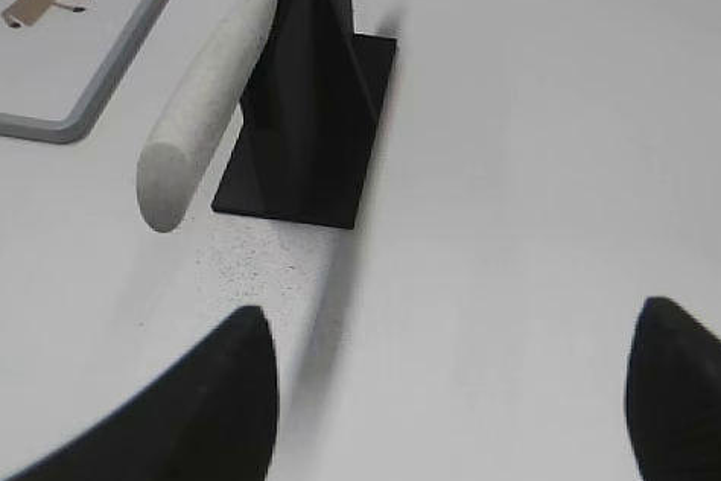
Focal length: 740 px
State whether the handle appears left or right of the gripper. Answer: left
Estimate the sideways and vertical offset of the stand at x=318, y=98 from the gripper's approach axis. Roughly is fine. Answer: left by 71 mm, down by 43 mm
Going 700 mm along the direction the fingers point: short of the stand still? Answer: no
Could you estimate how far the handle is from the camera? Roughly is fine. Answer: 263 mm
